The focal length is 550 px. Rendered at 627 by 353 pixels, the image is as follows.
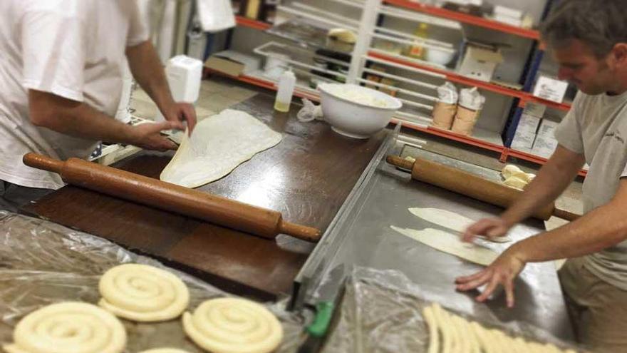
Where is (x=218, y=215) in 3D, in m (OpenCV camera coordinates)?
(-0.21, 0.09, 1.22)

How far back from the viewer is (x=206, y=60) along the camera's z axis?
495 centimetres

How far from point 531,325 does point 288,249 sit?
1.76ft

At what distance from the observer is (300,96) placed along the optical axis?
3756 mm

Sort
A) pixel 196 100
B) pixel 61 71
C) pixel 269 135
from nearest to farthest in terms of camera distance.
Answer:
pixel 61 71 → pixel 269 135 → pixel 196 100

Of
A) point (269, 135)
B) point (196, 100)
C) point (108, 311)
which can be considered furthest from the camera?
point (196, 100)

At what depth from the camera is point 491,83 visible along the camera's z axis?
4383 millimetres

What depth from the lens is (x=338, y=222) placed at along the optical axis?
1.31m

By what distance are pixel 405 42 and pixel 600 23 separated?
295 cm

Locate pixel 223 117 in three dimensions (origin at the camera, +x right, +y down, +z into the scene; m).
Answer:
(-0.34, -0.22, 2.04)

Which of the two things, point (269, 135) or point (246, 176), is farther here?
point (269, 135)

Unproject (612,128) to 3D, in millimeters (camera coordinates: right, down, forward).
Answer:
(794, -129, 1452)

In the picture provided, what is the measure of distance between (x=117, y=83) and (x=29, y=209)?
49 cm

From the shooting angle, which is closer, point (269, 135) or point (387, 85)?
point (269, 135)

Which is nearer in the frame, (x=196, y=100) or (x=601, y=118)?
(x=601, y=118)

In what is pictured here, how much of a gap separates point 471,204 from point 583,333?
0.52 m

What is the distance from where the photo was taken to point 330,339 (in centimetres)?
96

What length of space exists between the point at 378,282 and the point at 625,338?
2.28 ft

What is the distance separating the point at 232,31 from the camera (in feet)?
17.1

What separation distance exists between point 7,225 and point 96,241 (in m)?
0.18

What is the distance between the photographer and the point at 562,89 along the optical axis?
4.13 meters

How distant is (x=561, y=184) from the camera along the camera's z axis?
169 centimetres

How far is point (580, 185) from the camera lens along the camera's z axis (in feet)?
13.9
